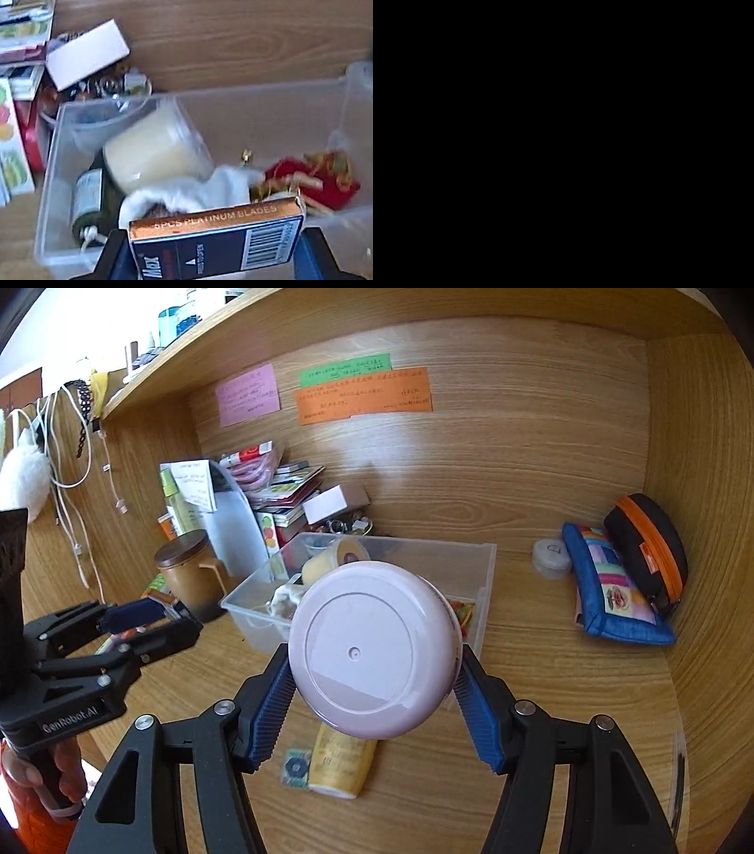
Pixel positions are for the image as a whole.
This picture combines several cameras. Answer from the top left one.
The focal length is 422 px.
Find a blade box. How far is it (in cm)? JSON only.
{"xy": [216, 246], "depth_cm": 10.9}
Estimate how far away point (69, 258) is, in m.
0.202
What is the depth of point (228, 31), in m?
0.446
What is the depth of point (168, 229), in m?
0.105
